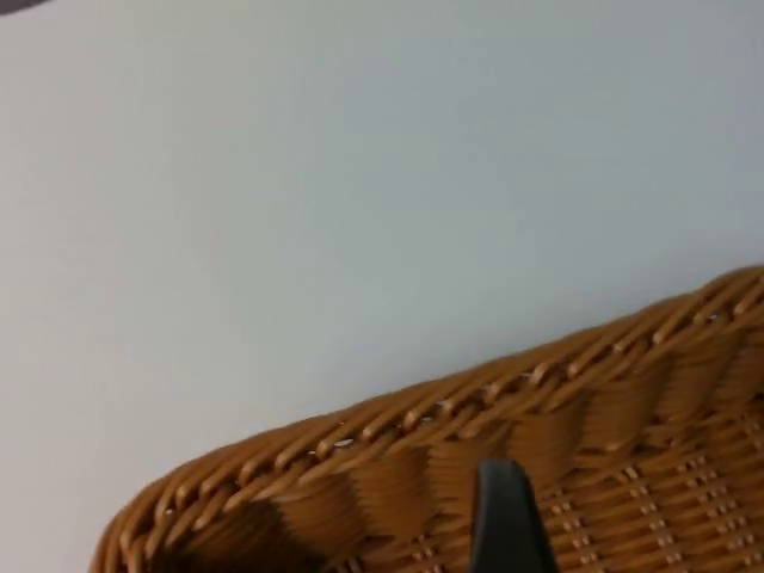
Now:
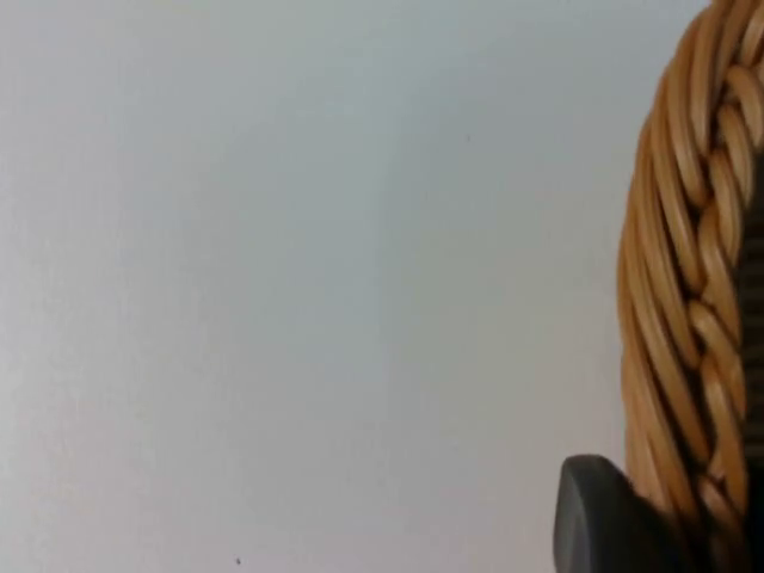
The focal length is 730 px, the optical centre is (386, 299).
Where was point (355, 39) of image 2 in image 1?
[142, 456]
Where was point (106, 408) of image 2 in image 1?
out of view
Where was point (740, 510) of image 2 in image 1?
on the gripper
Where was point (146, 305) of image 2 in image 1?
out of view
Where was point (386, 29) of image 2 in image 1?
[163, 442]
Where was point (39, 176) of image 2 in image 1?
out of view
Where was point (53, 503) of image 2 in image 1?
out of view
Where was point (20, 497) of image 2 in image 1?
out of view
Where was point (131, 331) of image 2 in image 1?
out of view
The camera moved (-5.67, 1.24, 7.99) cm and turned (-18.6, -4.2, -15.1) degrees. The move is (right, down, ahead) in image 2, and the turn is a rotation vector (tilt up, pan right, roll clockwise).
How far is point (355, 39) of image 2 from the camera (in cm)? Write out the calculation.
In image 1: (142, 456)
Lens distortion: small
Corrected for the turn = (142, 456) rotated by (18.6, 4.2, 15.1) degrees = (200, 158)
Parallax in x = 200 - 355 = -155 px
Pixels from centre = 200 - 386 = -186 px
Depth = (focal length × move right - pixels from centre × move ahead) / parallax = (730 × (-5.67) - (-186) × 7.99) / (-155) = (-4139.1 - (-1486.14)) / (-155) = -2652.96 / (-155) = 17.1 cm
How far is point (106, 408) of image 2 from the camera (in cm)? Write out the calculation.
In image 1: out of view, so can't triangulate
Depth ≈ 16.9 cm
